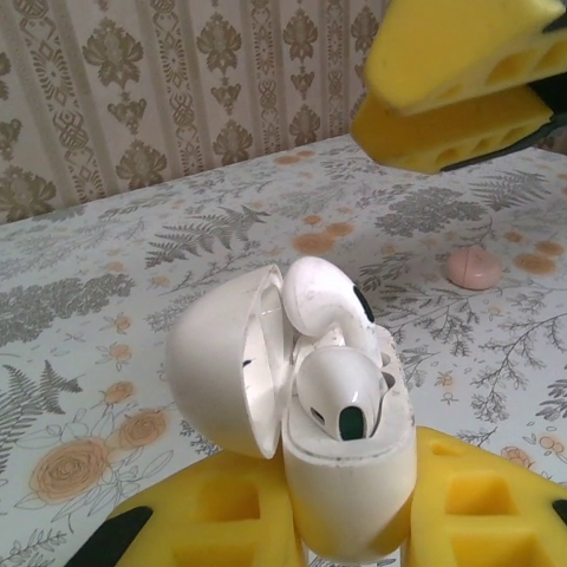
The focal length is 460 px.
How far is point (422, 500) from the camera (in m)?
0.063
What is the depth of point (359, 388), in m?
0.065
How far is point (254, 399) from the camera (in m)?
0.063
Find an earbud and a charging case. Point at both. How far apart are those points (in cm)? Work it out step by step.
Earbud: pixel (340, 383), depth ≈ 6.5 cm
Charging case: pixel (235, 351), depth ≈ 6.1 cm
Difference across the image ≈ 1.5 cm
Depth difference = 6.5 - 6.1 = 0.4 cm
Distance = √(difference across the image² + depth difference²) = √(1.5² + 0.4²) = 1.6 cm
